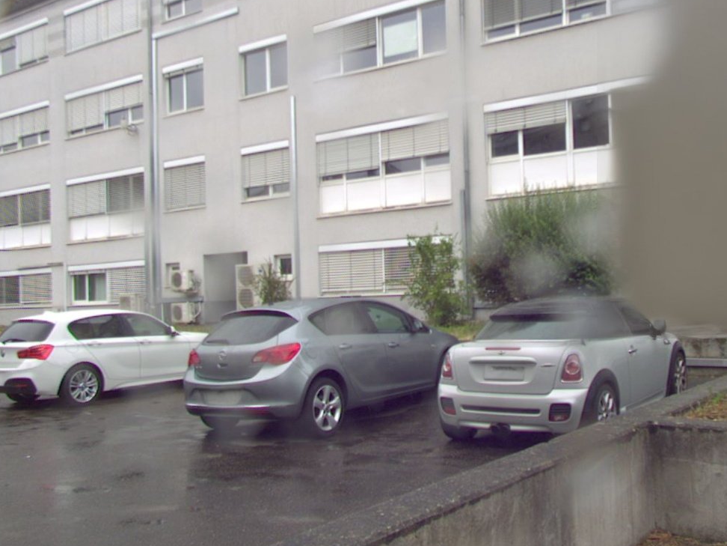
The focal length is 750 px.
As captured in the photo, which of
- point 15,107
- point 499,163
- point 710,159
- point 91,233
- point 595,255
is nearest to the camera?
point 595,255

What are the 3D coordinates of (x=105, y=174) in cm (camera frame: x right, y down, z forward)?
(-896, -335, 2637)

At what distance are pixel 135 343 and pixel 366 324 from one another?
501 centimetres

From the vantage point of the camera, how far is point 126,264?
25695 mm

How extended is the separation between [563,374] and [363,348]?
2.92 m

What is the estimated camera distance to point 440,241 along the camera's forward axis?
1885 cm

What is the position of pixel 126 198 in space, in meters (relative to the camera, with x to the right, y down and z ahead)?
(-8.33, -2.52, 26.57)

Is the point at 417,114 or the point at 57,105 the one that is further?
the point at 57,105

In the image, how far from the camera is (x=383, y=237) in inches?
780

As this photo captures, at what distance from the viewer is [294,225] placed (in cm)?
2158

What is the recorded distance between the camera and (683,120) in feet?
51.0

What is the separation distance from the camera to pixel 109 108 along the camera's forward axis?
26377 millimetres

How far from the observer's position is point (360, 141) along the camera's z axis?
20350 mm

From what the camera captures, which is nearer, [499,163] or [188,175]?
[499,163]

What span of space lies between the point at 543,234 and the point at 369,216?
27.5 ft

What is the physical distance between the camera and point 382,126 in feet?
65.2

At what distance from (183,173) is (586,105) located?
12633 millimetres

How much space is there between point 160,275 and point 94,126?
6.35m

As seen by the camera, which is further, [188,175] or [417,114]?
[188,175]

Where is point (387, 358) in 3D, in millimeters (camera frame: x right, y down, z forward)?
(302, 1003, 8992)

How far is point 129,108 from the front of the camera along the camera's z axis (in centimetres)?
2591

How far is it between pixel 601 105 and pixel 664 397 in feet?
44.6

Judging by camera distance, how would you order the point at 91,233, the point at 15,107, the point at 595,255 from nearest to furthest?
the point at 595,255, the point at 91,233, the point at 15,107
